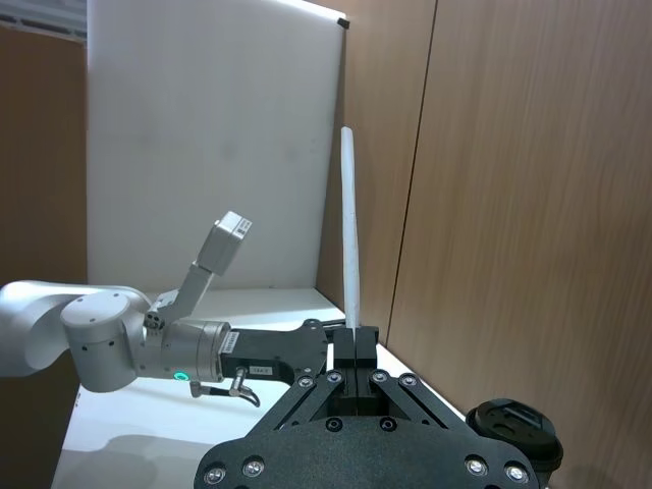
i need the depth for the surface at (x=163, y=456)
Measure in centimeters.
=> It's 45.2 cm away.
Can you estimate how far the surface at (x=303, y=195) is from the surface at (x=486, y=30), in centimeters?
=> It comes to 57.3 cm.
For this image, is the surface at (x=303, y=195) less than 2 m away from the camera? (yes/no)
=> yes
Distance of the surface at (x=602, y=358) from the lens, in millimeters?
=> It's roughly 405 mm from the lens.
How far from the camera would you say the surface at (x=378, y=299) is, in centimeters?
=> Maybe 80.8 cm.
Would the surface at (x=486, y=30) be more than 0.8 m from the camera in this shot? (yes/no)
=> no
